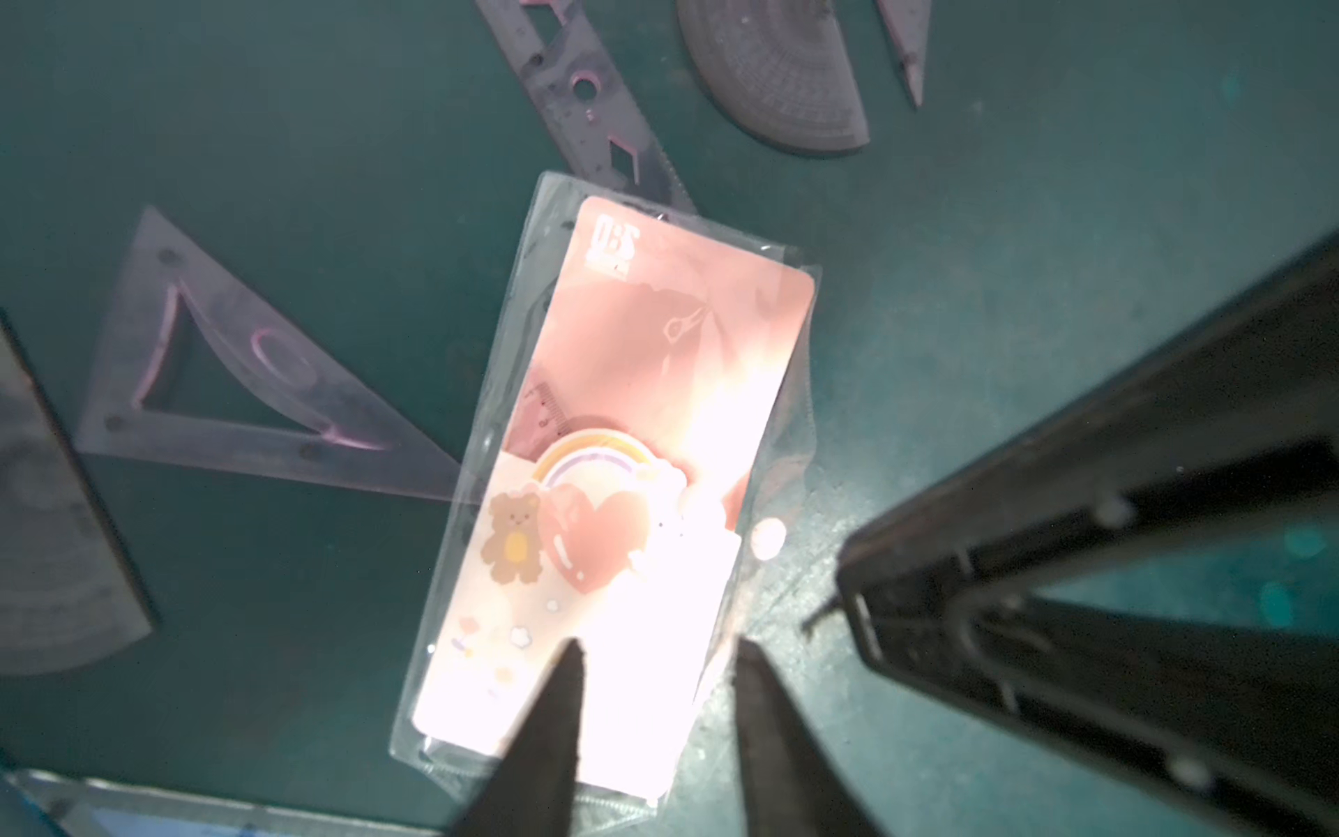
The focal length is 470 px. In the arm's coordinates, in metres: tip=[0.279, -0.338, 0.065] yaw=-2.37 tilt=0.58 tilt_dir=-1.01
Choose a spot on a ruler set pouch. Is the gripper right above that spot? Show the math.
Ruler set pouch: at (644, 434)
Spot straight below the gripper: (644, 601)
Gap right in the image ≈ 0.000 m
Gap up in the image ≈ 0.047 m
Image right, in the arm's axes = (cos(yaw), sin(yaw)) = (cos(-2.37), sin(-2.37)) = (-0.717, -0.697)
Image up, in the arm's axes = (-sin(yaw), cos(yaw)) = (0.697, -0.717)
Move = gap right × image right + gap up × image up = 0.000 × (-0.717, -0.697) + 0.047 × (0.697, -0.717) = (0.033, -0.034) m
Target = tip + move = (0.279, -0.338) + (0.033, -0.034) = (0.312, -0.372) m
Distance to move = √(0.033² + (-0.034)²) = 0.047 m
Lined up (within 0.02 m)? 0.047 ≥ 0.02, so no
